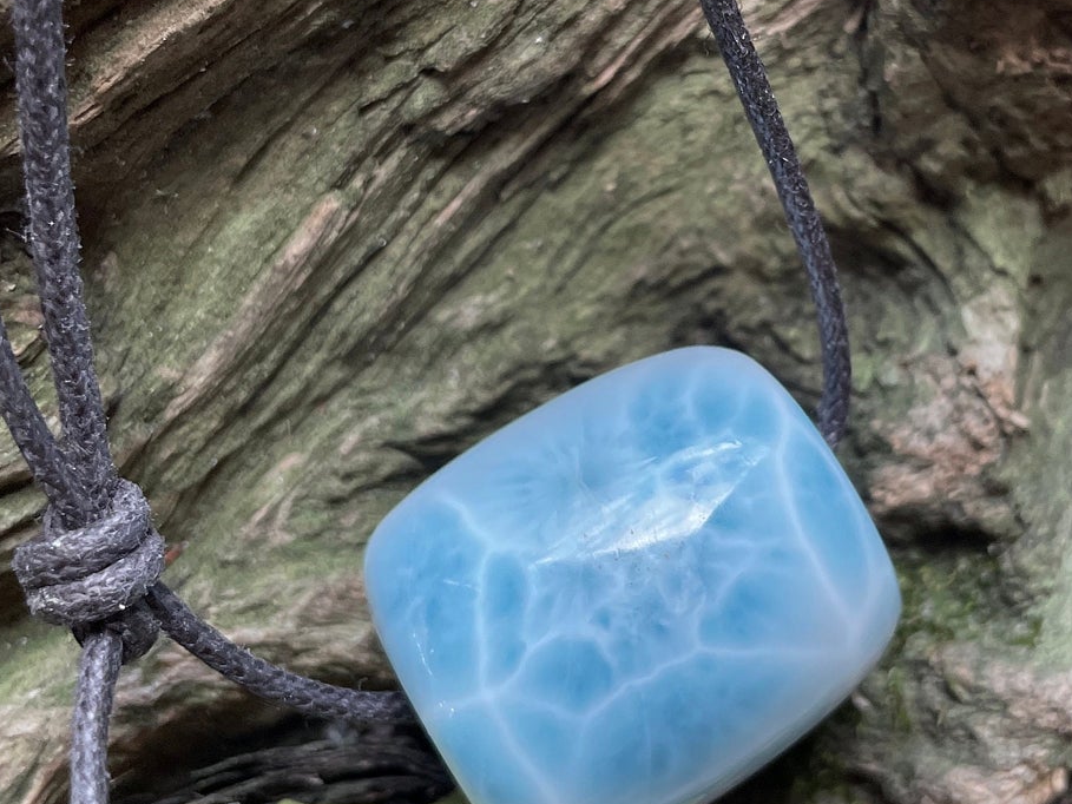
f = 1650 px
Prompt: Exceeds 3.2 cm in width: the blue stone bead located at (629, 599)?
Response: no

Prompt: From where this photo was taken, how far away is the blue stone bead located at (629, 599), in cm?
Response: around 7.0 cm

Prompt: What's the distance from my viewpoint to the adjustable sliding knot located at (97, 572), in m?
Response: around 0.065 m

